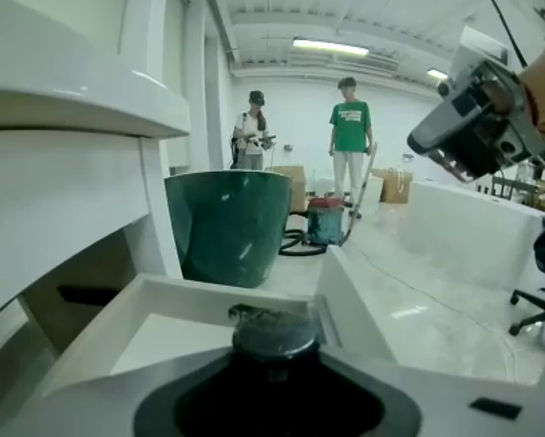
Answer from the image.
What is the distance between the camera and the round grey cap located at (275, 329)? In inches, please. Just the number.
3.6
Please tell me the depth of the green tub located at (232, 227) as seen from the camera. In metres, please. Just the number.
0.781
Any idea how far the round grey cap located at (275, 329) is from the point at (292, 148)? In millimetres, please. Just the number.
4368
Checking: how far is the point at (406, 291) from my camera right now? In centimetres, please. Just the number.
104.4
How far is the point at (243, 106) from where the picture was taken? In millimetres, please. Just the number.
3858
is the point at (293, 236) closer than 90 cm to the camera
no
